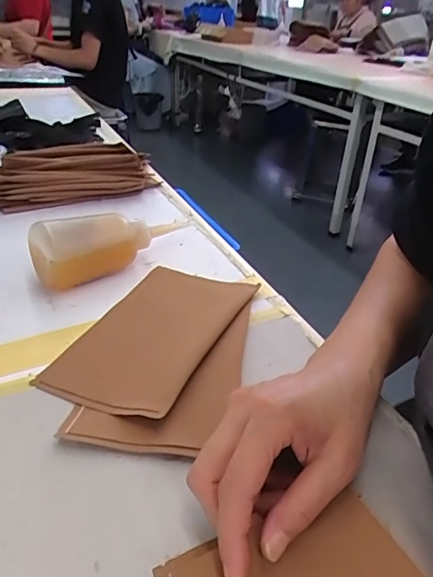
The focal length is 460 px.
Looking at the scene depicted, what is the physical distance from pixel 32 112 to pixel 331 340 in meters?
1.212

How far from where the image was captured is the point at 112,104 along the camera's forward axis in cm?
221.7

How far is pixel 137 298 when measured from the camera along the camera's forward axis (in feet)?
1.431

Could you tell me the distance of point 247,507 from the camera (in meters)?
0.226

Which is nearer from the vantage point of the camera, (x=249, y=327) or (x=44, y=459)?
(x=44, y=459)

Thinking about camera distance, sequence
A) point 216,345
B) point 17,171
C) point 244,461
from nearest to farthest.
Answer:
point 244,461 < point 216,345 < point 17,171

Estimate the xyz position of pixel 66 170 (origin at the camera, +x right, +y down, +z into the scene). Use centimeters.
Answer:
(-20.1, -15.7, 61.9)

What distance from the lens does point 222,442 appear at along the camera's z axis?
9.76 inches

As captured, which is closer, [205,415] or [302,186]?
[205,415]

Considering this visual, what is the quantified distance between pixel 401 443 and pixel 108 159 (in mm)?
507

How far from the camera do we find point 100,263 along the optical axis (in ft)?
1.486

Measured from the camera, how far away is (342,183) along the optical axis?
7.722 ft

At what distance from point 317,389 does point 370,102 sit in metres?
2.182

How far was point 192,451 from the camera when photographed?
0.289 metres

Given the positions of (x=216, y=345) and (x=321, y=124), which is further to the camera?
(x=321, y=124)

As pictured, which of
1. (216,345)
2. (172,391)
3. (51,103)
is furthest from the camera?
(51,103)

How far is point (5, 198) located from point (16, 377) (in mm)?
329

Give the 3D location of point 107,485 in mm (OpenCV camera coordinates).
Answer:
(-64, 117, 274)

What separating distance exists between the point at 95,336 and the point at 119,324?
0.93 inches

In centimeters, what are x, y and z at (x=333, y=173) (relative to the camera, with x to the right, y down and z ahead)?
(67.2, -66.0, 265.9)

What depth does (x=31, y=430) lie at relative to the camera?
0.306 meters

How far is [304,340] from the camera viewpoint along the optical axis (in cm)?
39.4

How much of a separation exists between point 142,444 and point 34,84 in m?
1.366
